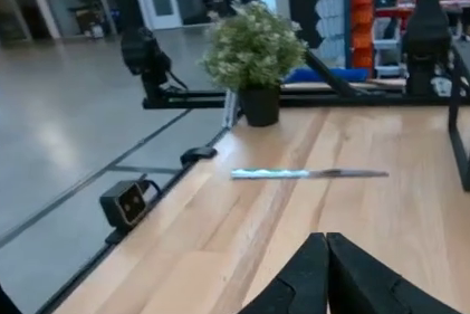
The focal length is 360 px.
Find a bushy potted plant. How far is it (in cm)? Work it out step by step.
Location: (256, 53)
Endpoints: (210, 44), (283, 75)
Size in the image = √((283 − 210)² + (75 − 44)²) = 79 px
Physical size ≈ 13.3 cm
Distance = focal length × physical size ÷ size in the image = 360 × 13.3 ÷ 79 = 60.6 cm
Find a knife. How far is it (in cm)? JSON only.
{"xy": [240, 173], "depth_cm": 54.1}
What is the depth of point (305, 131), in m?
0.668
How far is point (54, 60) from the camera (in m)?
5.271
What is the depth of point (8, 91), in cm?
465.7
